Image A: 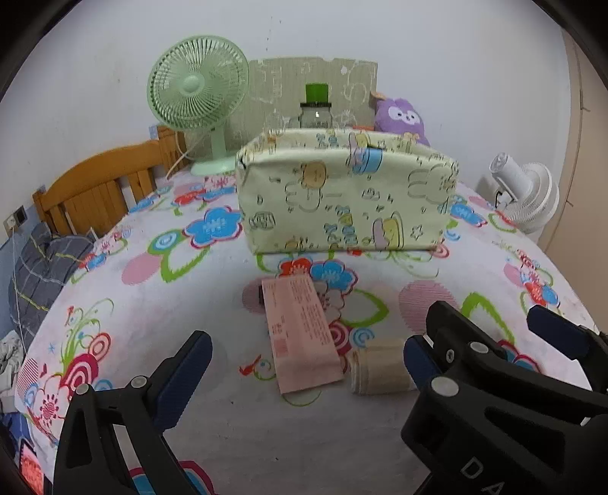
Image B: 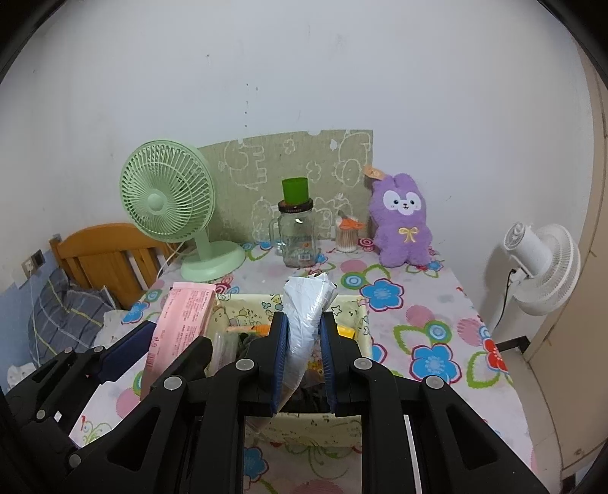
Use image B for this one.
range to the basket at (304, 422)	15cm.
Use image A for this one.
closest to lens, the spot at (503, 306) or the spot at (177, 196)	The spot at (503, 306).
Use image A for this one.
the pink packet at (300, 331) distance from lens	15cm.
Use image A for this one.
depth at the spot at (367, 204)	19cm.
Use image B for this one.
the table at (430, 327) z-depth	32cm.
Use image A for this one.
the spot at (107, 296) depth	18cm.
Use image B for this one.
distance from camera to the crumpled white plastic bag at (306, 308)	12cm.
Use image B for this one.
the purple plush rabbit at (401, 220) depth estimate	46cm.
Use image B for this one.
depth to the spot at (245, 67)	41cm.
